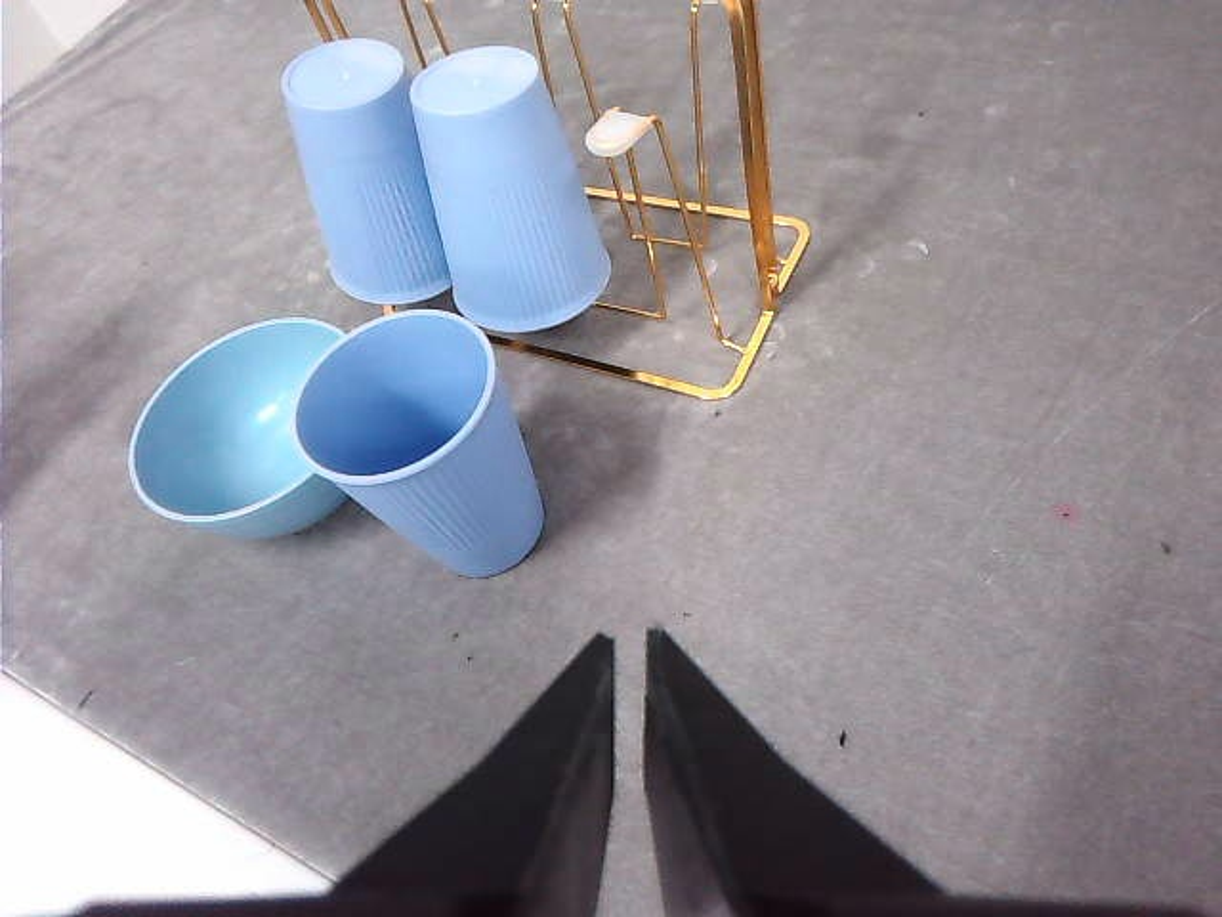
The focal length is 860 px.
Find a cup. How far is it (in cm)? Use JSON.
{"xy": [527, 258], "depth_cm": 39.8}
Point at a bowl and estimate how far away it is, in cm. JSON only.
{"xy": [218, 467], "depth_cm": 45.0}
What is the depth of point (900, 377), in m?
0.41
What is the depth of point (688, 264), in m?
0.49
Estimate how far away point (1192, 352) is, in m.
0.39
